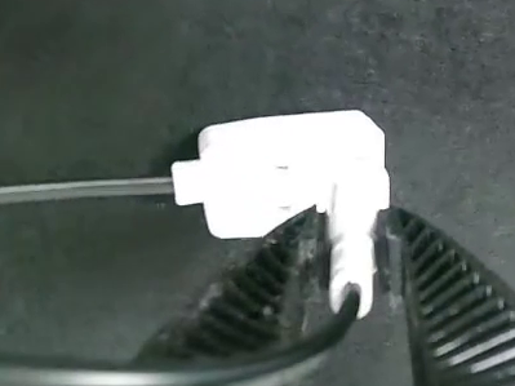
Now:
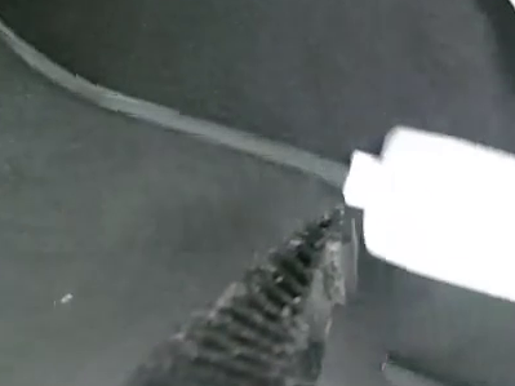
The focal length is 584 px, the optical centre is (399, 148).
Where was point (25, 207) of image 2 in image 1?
out of view
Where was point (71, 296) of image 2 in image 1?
out of view
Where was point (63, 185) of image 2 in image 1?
out of view
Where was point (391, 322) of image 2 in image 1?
hidden
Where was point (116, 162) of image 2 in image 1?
out of view
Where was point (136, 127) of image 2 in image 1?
out of view
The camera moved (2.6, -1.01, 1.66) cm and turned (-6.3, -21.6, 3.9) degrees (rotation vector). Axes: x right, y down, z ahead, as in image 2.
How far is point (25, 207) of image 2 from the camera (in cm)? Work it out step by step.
Match in image 1: out of view, so can't triangulate
Estimated depth ≈ 15.9 cm
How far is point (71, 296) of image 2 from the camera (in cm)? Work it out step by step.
Match in image 1: out of view, so can't triangulate
Estimated depth ≈ 17.0 cm
